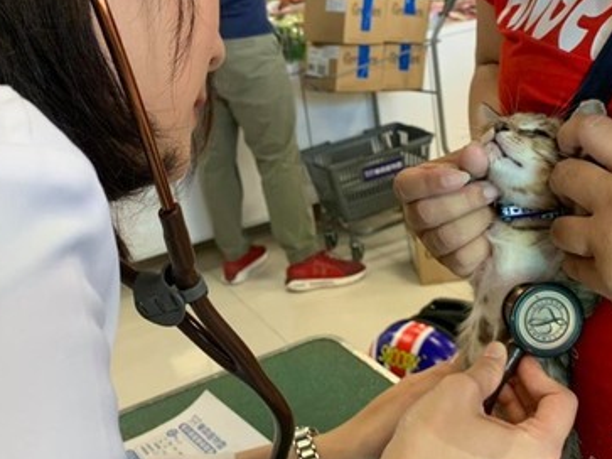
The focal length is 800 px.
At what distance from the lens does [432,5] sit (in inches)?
125

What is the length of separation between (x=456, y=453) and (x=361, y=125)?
266 cm

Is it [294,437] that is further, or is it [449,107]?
[449,107]

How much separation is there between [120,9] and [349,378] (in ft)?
2.64

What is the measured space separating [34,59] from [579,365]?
54 cm

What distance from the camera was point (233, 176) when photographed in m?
2.93

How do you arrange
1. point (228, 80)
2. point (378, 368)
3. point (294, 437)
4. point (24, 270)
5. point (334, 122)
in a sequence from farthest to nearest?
point (334, 122) → point (228, 80) → point (378, 368) → point (294, 437) → point (24, 270)

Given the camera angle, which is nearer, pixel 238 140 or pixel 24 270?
pixel 24 270

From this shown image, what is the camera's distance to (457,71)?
3.37 m

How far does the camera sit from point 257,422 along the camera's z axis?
114 centimetres

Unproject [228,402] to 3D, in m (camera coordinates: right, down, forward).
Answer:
(-0.11, 0.25, 1.19)

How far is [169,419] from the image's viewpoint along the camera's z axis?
1176mm

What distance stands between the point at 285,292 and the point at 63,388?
2499 millimetres

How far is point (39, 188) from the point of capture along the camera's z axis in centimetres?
36

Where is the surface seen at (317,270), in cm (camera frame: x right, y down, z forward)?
(4, 14, 287)

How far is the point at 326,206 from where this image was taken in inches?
121

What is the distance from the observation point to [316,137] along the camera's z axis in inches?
126

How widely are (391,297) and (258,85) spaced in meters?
0.84

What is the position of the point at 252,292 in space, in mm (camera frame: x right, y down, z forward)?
(-196, 227, 2909)

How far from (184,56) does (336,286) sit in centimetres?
231

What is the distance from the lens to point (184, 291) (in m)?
0.61

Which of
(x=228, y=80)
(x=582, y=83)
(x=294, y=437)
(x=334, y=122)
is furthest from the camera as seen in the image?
(x=334, y=122)

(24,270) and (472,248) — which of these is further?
(472,248)
